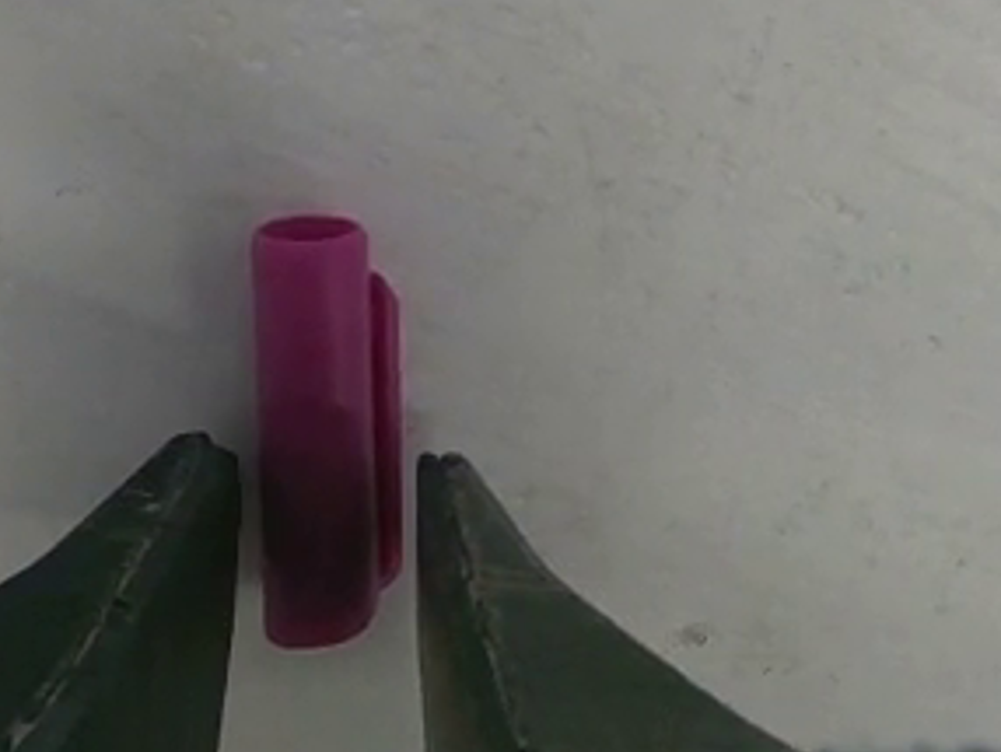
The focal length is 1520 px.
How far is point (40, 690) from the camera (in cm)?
8.5
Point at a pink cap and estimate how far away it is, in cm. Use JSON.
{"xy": [320, 302], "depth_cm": 14.0}
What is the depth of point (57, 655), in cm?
9.1
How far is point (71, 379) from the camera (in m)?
0.148
